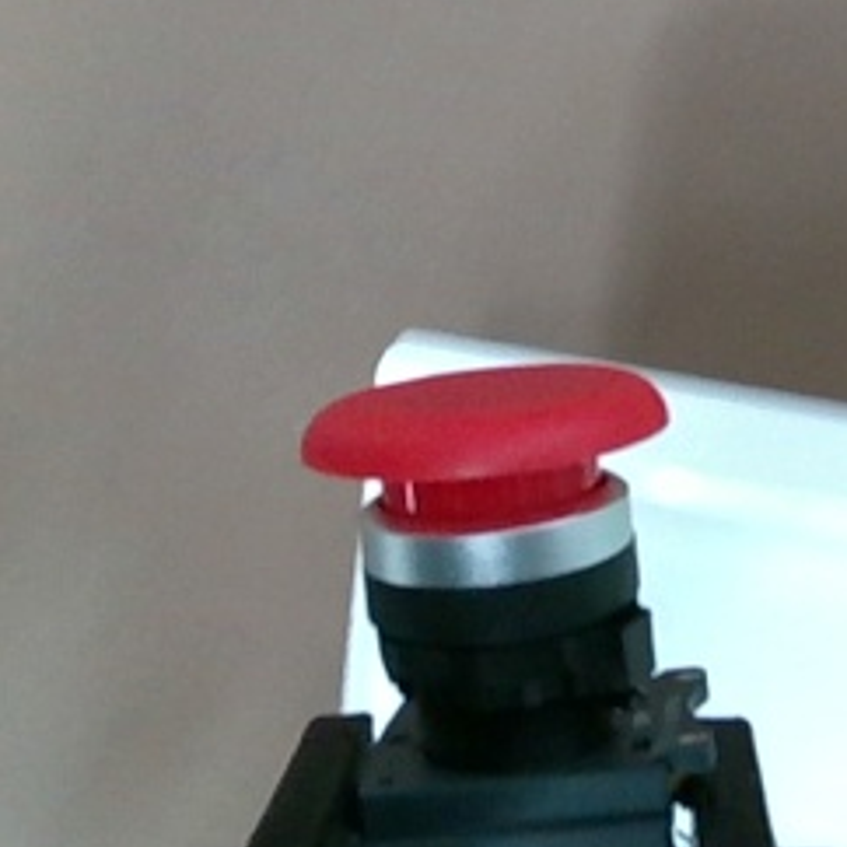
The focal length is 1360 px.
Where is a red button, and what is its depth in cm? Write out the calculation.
Location: (488, 446)
Opposite edges: (314, 468), (652, 432)
Size in pixels = sqrt((652 - 314)^2 + (468 - 432)^2) = 340 px
Actual size ≈ 3.8 cm
Distance = focal length * actual size / size in pixels = 1360 * 3.8 / 340 = 15.2 cm
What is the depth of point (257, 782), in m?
0.581
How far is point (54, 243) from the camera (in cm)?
50.1
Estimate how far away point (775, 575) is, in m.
0.299
